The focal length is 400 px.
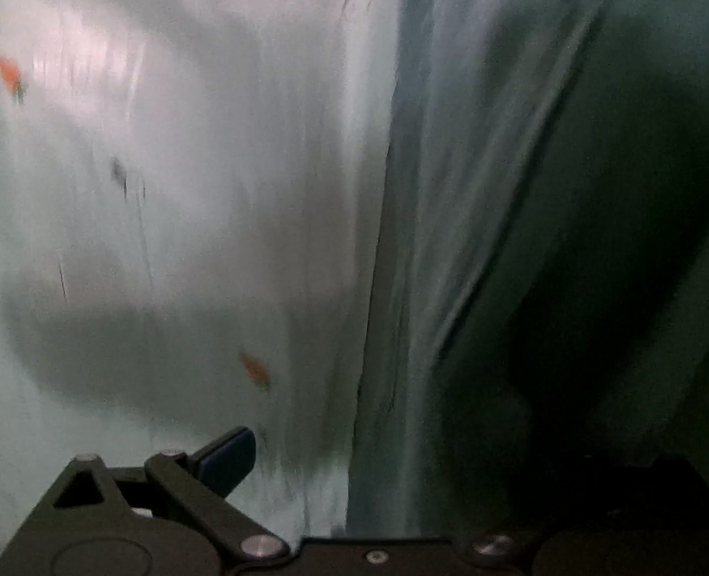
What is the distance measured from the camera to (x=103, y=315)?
1.167ft

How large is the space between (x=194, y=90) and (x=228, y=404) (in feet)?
1.201

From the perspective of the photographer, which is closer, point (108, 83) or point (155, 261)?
point (108, 83)

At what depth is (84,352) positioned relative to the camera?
37.6 cm

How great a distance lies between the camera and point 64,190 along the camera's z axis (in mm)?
274

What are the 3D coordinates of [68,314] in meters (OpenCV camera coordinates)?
(-0.309, 0.018, 0.344)

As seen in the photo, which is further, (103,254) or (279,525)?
(279,525)

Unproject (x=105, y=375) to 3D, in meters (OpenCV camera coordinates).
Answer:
(-0.304, 0.095, 0.401)

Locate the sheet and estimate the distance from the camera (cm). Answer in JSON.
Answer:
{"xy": [159, 230], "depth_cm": 32.1}

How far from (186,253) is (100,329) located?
0.143 m

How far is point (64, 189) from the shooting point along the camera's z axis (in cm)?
27.3

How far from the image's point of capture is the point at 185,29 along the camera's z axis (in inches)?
9.06

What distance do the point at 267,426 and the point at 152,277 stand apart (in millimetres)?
268

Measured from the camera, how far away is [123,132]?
0.866 ft

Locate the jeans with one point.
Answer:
(426, 283)

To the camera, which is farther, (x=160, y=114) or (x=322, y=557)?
(x=160, y=114)

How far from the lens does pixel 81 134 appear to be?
0.252 m

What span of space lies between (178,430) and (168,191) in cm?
33.8

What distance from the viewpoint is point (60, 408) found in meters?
0.419
